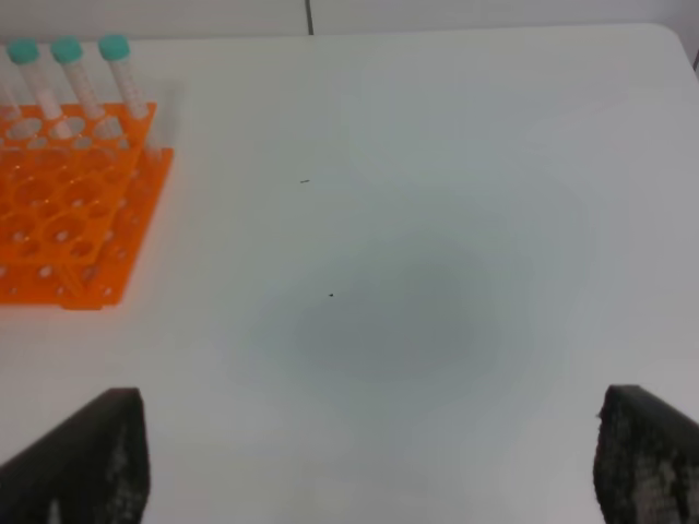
### How far does the camera sit from the spot at pixel 240,81?
64.5 centimeters.

### Is the rack at less than 100 centimeters from the camera? (Y/N)
Y.

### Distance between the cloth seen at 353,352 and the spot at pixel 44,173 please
No cloth visible.

### Roughly how far is the spot at pixel 572,123 from the spot at pixel 437,269 in the actual scene?
20.9 centimeters.

